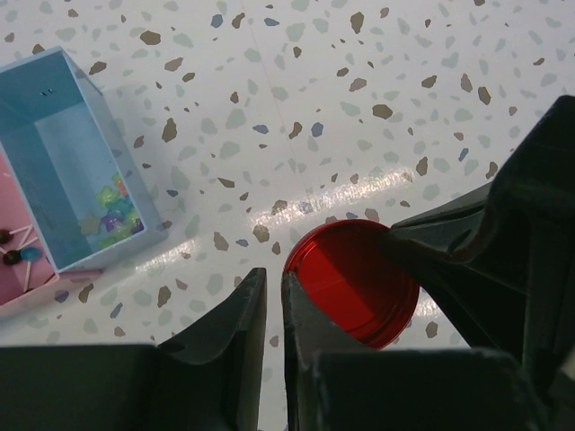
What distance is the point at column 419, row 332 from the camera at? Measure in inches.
13.4in
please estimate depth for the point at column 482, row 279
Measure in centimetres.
11.0cm
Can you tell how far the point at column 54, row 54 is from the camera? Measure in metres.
0.278m
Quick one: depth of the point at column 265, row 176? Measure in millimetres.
349mm
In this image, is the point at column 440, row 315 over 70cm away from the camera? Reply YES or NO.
NO
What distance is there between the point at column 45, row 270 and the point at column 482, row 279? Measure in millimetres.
362mm
